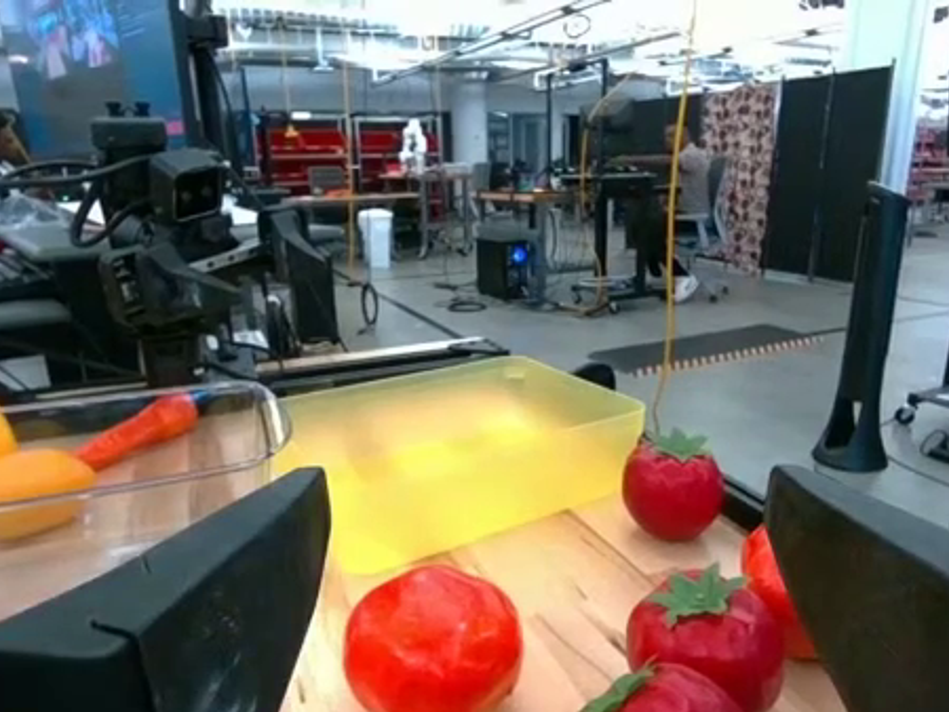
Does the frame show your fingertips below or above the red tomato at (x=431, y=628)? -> above
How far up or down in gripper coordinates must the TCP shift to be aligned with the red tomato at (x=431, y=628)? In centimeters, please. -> down 14.0 centimeters
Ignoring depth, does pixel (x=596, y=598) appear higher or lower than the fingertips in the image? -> lower
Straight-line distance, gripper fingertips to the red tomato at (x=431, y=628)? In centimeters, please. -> 19.7 centimeters
